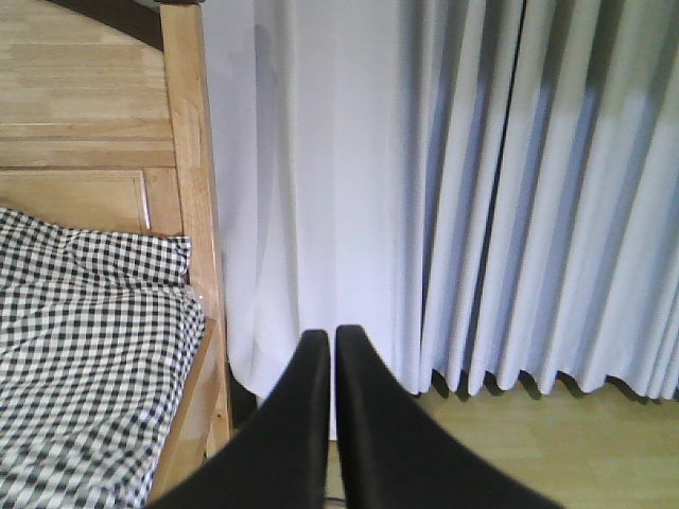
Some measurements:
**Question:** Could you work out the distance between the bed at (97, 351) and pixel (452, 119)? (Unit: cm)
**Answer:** 85.3 cm.

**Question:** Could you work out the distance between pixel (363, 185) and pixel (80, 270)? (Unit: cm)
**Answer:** 58.6 cm.

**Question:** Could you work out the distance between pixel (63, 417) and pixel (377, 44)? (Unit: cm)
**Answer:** 84.5 cm.

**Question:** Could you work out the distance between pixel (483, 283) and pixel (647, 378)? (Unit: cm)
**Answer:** 56.7 cm.

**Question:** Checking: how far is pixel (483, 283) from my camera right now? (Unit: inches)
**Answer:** 53.1 in.

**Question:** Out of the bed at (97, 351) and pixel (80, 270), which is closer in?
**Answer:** The bed at (97, 351).

